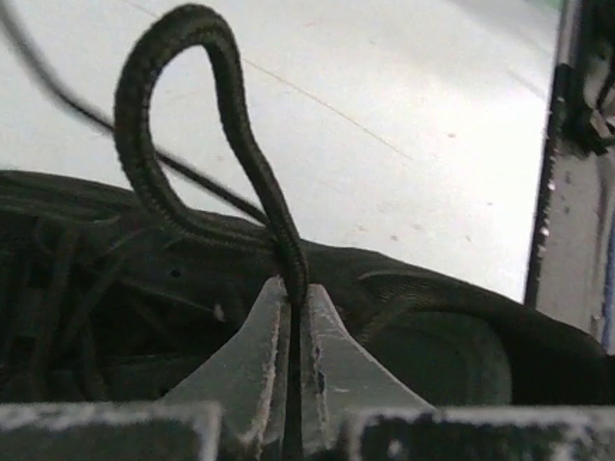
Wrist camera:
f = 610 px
Could you estimate how far point column 593, row 170 is from the camera (centimetres)? Return JSON.
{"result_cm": 40.2}
the camera and point column 100, row 326 more than 30 cm apart? Return JSON.
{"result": false}
Is point column 596, row 305 further away from the camera than point column 44, row 128? Return JSON.
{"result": true}
Which is farther out, point column 586, row 232 or point column 79, row 125? Return JSON.
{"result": "point column 586, row 232"}
